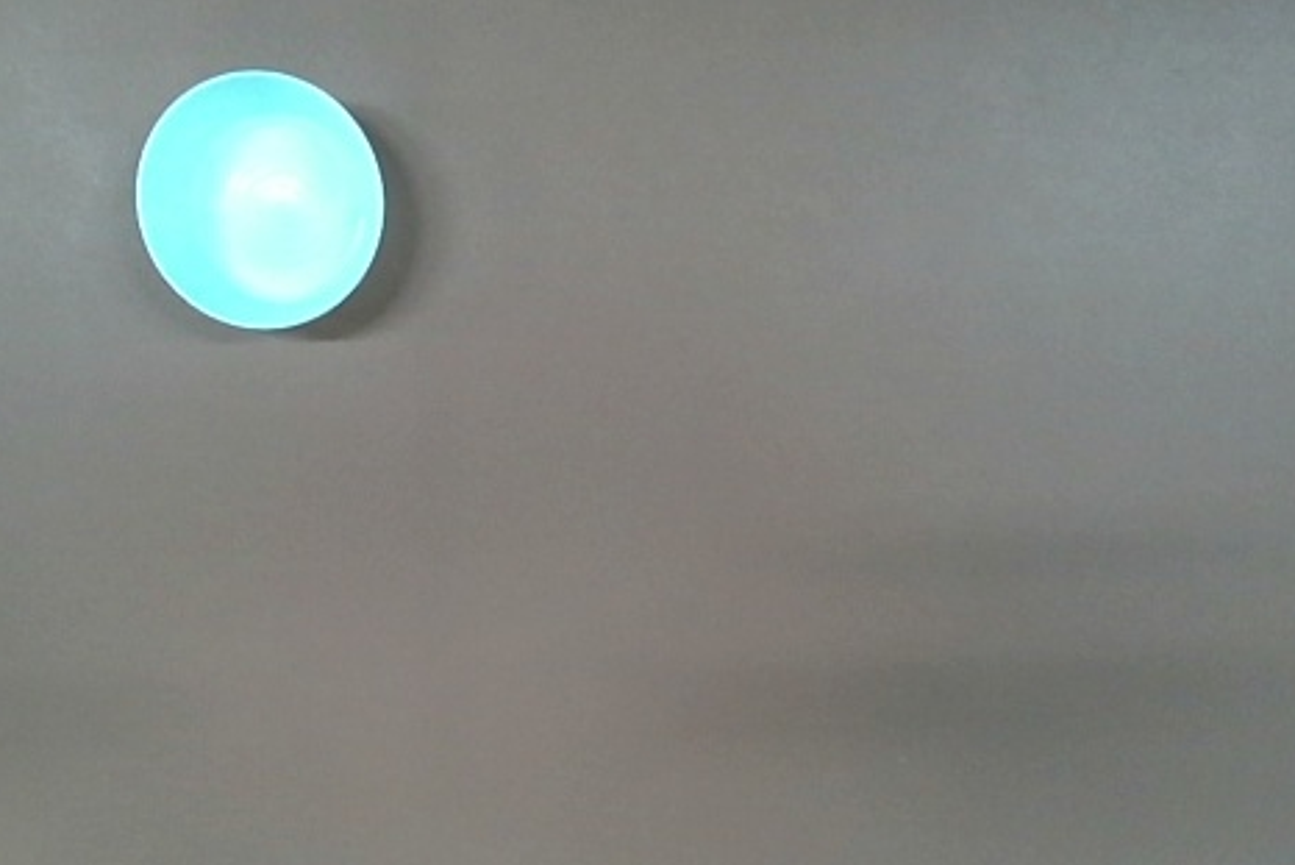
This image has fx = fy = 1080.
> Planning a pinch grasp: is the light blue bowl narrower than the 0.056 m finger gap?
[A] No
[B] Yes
A
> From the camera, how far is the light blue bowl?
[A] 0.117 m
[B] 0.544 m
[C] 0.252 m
B
